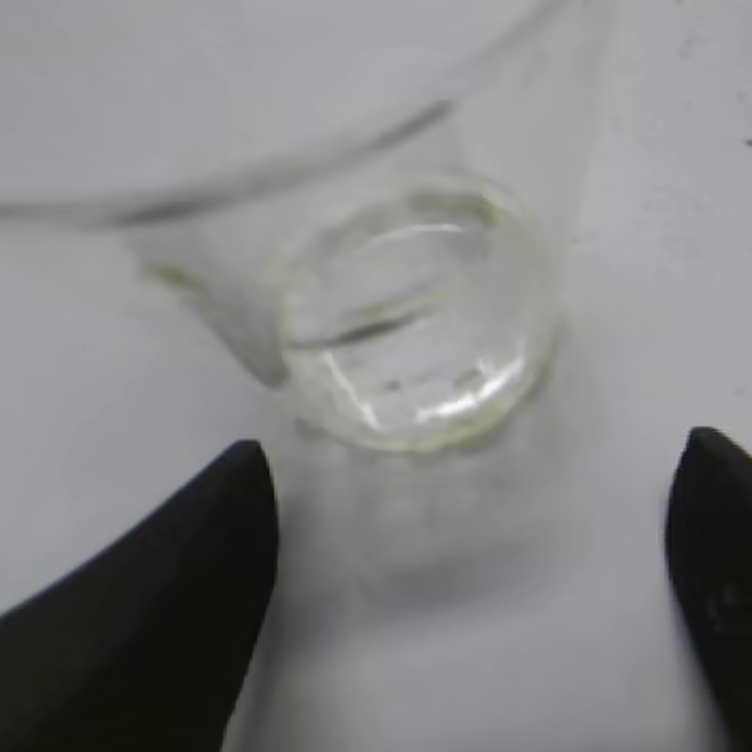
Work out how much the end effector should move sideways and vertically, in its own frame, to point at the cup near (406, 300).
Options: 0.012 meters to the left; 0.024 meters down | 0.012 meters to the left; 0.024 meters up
0.012 meters to the left; 0.024 meters up
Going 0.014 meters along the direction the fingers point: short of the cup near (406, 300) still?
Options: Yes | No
Yes
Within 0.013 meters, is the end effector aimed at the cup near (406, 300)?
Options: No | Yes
No
